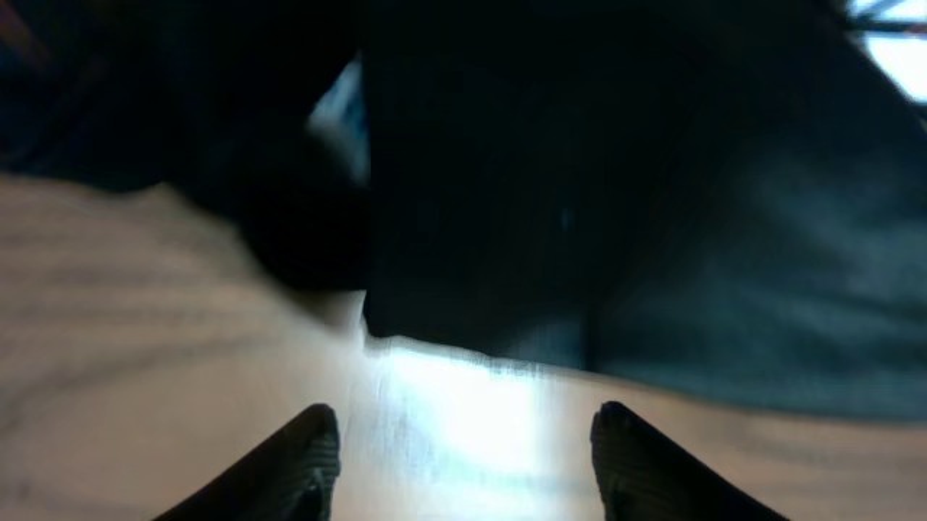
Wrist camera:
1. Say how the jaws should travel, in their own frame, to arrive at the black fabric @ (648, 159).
Right: 1.5 inches; up: 1.9 inches; forward: 1.0 inches
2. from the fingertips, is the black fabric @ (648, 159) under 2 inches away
No
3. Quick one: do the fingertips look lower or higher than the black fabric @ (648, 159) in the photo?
Lower
